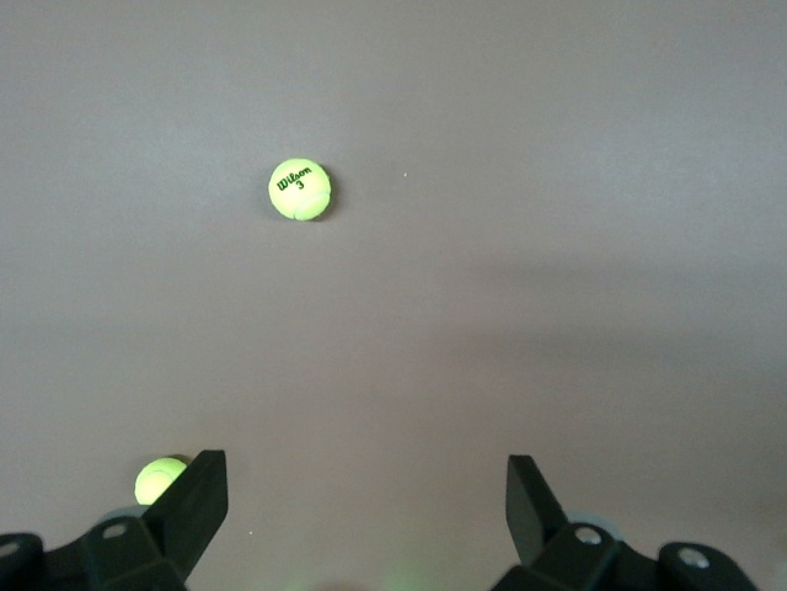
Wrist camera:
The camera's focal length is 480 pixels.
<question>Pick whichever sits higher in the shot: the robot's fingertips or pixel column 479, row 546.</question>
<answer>The robot's fingertips.</answer>
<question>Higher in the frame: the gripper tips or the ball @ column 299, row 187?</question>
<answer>The ball @ column 299, row 187.</answer>
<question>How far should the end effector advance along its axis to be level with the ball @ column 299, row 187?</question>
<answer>~14.5 inches.</answer>
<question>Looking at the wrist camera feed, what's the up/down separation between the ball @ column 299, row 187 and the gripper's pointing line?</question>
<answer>Up 6.0 inches.</answer>
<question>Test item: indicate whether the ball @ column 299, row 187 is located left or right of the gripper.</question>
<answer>Left.</answer>
